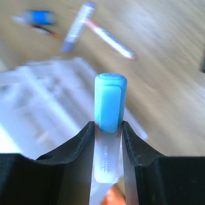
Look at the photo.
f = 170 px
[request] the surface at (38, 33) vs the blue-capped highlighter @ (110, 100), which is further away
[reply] the surface at (38, 33)
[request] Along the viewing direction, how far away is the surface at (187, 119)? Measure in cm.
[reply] 29.5 centimetres
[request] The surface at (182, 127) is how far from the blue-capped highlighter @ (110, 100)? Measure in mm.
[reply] 240 millimetres
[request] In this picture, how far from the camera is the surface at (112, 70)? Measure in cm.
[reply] 34.8 centimetres
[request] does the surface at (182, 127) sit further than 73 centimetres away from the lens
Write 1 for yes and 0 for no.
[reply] 0
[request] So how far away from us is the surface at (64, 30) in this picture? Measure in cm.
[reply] 38.2 centimetres
